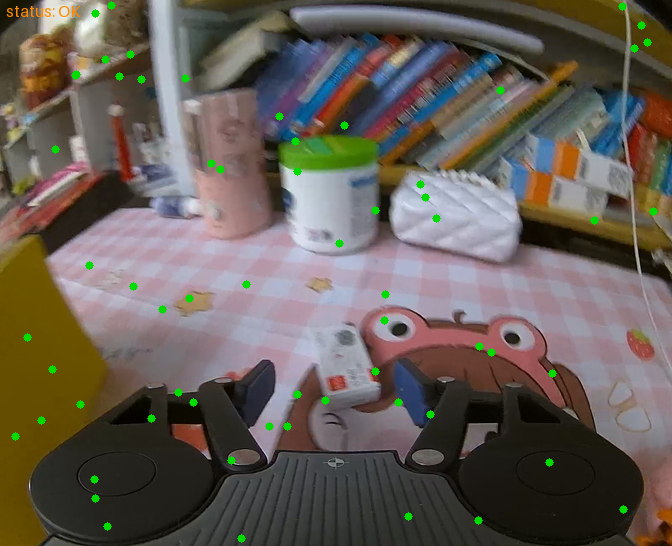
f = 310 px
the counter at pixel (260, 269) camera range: 29.0 cm
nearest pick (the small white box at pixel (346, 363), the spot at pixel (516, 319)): The small white box at pixel (346, 363)
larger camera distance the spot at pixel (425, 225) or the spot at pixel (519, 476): The spot at pixel (425, 225)
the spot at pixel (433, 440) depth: 6.5 cm
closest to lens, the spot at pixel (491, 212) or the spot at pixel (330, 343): The spot at pixel (330, 343)
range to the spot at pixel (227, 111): 26.1 cm
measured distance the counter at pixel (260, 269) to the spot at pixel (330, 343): 13.0 cm
